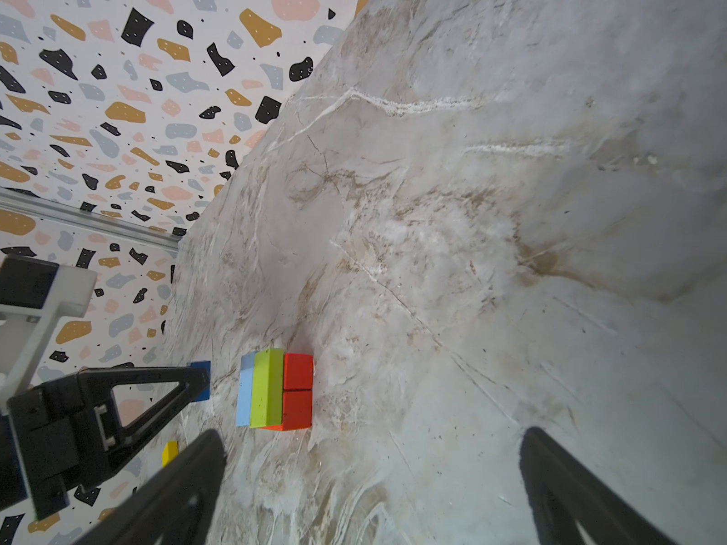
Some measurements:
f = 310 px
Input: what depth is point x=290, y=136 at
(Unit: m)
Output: About 0.460 m.
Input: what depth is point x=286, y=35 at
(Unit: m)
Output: About 0.446 m.
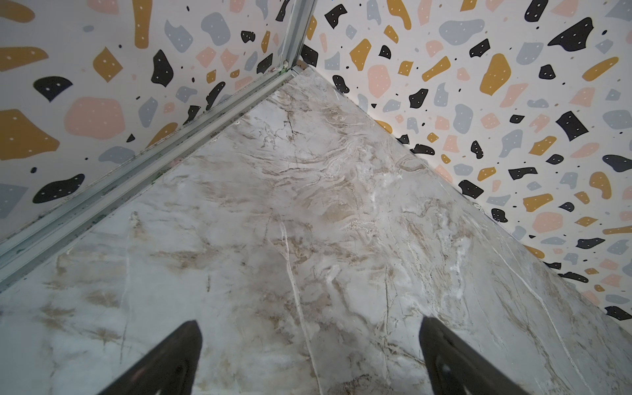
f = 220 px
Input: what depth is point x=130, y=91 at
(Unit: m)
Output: About 0.265 m.
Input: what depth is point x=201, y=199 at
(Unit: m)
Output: About 0.288 m.
